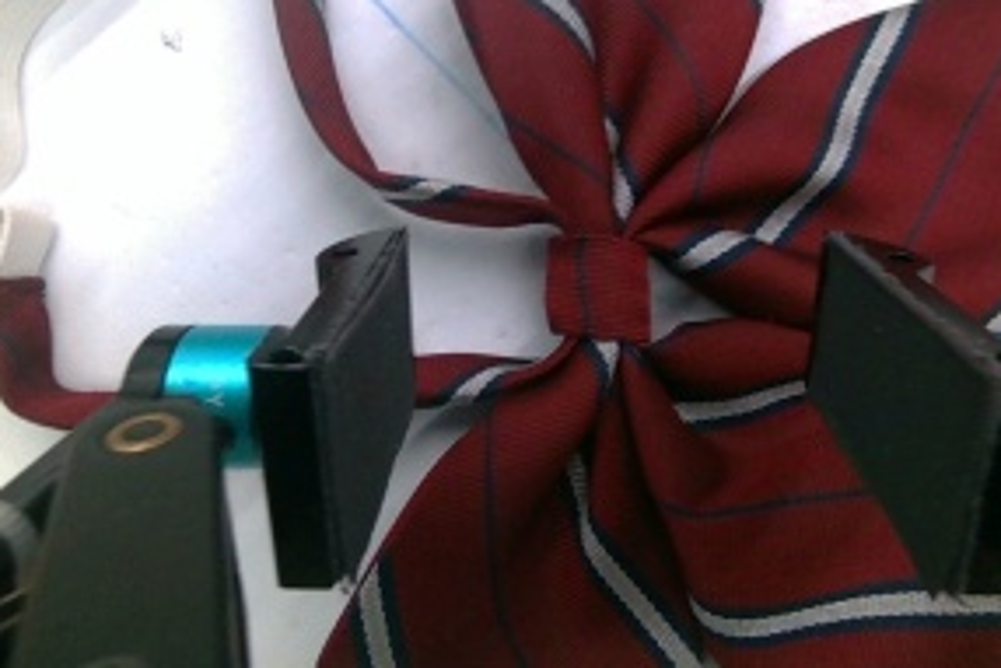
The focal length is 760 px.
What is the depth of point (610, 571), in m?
0.114
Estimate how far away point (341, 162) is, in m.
0.127
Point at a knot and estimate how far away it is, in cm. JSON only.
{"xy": [596, 292], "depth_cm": 11.4}
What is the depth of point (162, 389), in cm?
7.5
